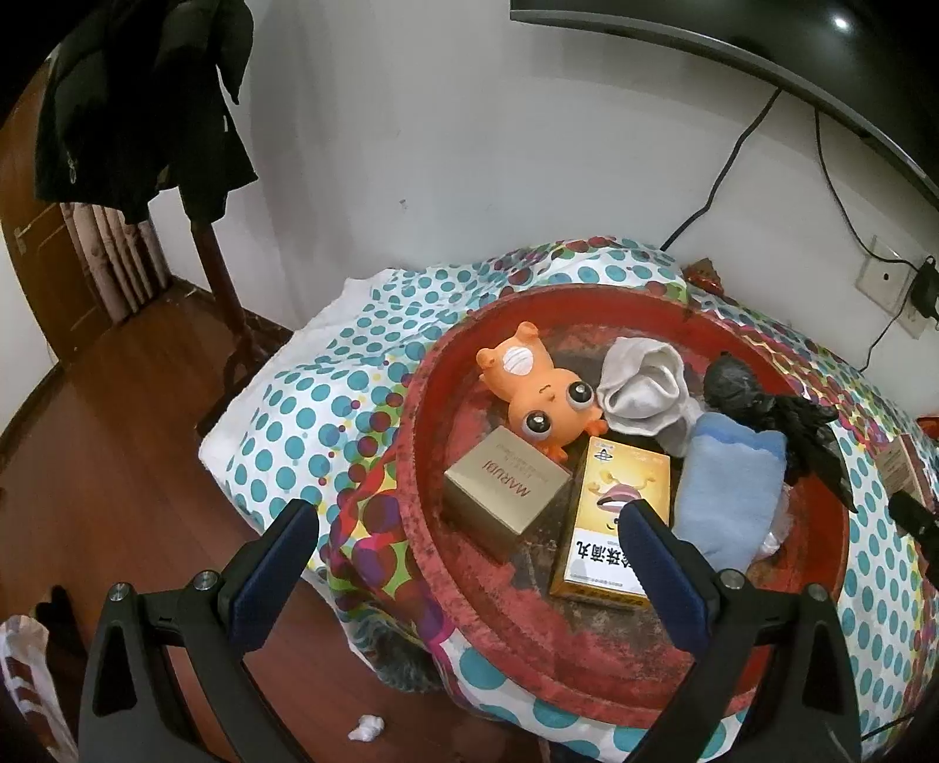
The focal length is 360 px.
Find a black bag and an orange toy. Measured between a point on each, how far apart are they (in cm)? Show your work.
Black bag: pixel (769, 417), depth ≈ 16.3 cm
Orange toy: pixel (546, 399), depth ≈ 19.4 cm
Difference across the image ≈ 14.1 cm
Depth difference = 19.4 - 16.3 = 3.1 cm
Straight-line distance = √(difference across the image² + depth difference²) = √(14.1² + 3.1²) = 14.4 cm
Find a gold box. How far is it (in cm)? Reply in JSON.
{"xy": [505, 493], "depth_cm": 15.1}
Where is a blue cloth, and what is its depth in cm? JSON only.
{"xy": [731, 493], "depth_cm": 14.0}
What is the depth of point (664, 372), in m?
0.186
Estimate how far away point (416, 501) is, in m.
0.154
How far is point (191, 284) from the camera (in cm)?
152.8
